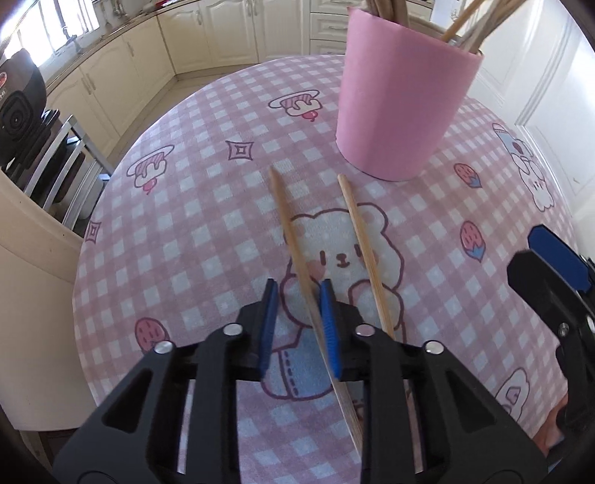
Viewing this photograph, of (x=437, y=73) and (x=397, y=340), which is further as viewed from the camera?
(x=397, y=340)

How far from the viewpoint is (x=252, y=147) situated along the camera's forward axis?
0.556 feet

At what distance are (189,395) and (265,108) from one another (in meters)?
0.232

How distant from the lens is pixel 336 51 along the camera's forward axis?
1.218m

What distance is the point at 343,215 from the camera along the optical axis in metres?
0.144

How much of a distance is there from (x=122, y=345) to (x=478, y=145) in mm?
362

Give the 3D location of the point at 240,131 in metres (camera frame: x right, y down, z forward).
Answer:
(-0.049, -0.094, 0.178)

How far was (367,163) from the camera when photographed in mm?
148

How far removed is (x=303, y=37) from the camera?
3.759 feet

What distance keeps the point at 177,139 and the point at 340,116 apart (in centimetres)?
14.8

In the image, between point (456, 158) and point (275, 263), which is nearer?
point (275, 263)

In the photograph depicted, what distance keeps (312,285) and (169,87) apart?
7.132 feet

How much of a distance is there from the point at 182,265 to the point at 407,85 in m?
0.163

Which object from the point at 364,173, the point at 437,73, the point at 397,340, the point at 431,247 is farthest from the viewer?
the point at 364,173

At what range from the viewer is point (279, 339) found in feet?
0.382

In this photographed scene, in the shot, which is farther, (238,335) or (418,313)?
(418,313)

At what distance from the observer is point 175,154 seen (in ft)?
0.562

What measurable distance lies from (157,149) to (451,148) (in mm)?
279

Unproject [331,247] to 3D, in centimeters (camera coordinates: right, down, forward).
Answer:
(2.0, 0.3, 13.6)

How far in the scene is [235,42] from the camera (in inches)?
47.01

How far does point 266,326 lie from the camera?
8.6 cm

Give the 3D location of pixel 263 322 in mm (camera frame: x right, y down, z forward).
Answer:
(-13, 32, 86)

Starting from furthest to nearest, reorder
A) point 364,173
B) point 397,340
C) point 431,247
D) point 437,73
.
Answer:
1. point 364,173
2. point 431,247
3. point 397,340
4. point 437,73
